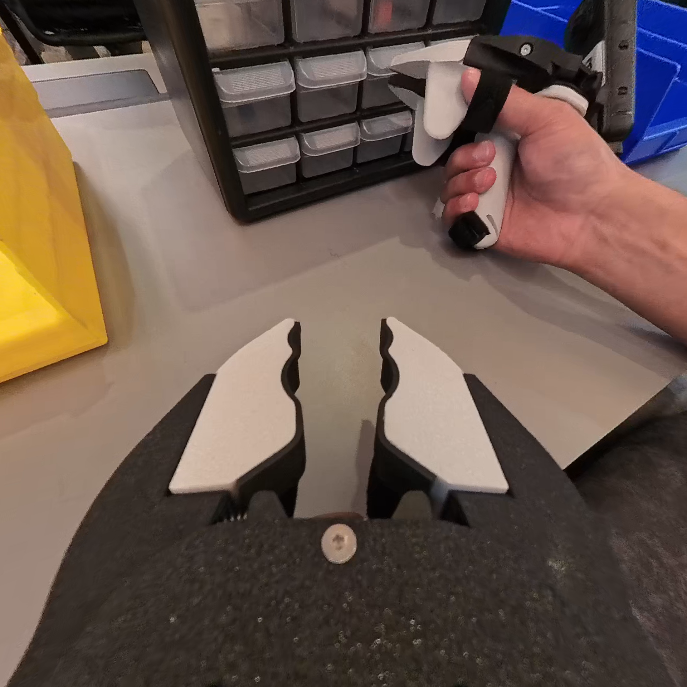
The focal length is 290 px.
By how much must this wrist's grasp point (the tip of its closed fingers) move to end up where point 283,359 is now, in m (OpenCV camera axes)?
(-0.019, 0.015, -0.045)

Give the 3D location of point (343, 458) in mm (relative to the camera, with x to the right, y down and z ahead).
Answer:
(0, 68, 170)

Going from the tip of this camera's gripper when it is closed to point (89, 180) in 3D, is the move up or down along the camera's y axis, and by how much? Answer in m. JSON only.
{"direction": "up", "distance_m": 0.155}

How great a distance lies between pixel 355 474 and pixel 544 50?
0.290 m

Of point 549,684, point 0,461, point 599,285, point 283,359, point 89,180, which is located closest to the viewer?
point 549,684

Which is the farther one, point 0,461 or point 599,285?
point 599,285

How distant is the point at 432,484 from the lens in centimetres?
6.3

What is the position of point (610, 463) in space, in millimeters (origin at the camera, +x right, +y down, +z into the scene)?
(210, 95, 226)

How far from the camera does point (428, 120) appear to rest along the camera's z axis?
0.701 feet

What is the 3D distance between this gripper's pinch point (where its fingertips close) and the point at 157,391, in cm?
13.2

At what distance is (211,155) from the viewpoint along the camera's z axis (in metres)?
0.214

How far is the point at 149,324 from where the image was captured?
0.689 ft

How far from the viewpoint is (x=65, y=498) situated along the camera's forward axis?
0.503ft

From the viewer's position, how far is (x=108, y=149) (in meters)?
0.321

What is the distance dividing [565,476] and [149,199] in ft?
1.195

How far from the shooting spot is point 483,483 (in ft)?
0.203

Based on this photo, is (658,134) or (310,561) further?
(658,134)

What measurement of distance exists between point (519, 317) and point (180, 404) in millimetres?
240

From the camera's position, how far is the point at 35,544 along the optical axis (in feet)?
0.469

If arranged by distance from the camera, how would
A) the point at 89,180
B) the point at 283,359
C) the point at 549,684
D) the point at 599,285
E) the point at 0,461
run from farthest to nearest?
1. the point at 89,180
2. the point at 599,285
3. the point at 0,461
4. the point at 283,359
5. the point at 549,684

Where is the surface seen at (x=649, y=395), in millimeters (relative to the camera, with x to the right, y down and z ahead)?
(211, 36, 199)

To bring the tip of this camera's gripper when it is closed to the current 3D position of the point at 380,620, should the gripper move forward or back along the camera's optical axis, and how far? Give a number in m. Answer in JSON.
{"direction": "back", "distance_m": 0.102}

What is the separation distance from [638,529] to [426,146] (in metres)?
0.319

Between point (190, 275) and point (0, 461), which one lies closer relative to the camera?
point (0, 461)

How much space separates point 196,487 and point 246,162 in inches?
9.57

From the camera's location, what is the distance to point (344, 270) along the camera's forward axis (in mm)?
246

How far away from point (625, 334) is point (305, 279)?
257 millimetres
